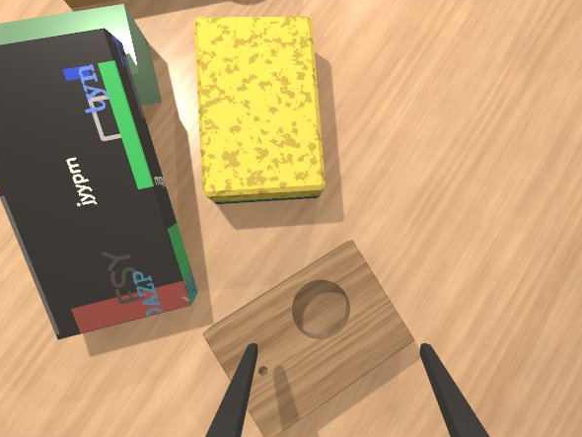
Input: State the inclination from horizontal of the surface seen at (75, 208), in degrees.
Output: Approximately 16 deg
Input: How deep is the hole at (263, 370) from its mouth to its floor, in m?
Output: Approximately 0.003 m
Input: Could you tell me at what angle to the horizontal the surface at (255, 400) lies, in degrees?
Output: Approximately 0 deg
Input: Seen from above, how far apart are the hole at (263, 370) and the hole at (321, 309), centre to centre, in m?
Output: Approximately 0.037 m
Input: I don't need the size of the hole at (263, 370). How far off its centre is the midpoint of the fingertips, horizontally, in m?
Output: Approximately 0.034 m
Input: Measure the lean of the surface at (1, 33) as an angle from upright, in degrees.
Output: Approximately 90 deg
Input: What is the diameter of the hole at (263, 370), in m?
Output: Approximately 0.004 m
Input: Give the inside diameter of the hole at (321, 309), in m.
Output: Approximately 0.027 m
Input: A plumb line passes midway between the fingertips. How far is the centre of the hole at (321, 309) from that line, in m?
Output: Approximately 0.013 m
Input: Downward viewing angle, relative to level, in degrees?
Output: Approximately 83 deg
